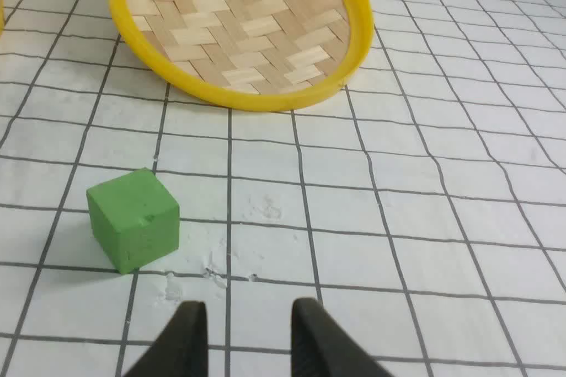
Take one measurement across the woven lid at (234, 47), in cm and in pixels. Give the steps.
True span ≈ 15.4 cm
Endpoints: (154, 47), (347, 47)
Span in the image = 347 − 154 = 193 px
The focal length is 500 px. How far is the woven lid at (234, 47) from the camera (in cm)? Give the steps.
Distance = focal length × true span ÷ span in the image = 500 × 15.4 ÷ 193 = 39.9 cm
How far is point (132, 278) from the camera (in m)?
0.255
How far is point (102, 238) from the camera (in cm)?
25.3
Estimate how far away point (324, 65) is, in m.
0.393
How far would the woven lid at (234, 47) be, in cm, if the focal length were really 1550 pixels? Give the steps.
Distance = focal length × true span ÷ span in the image = 1550 × 15.4 ÷ 193 = 123.7 cm
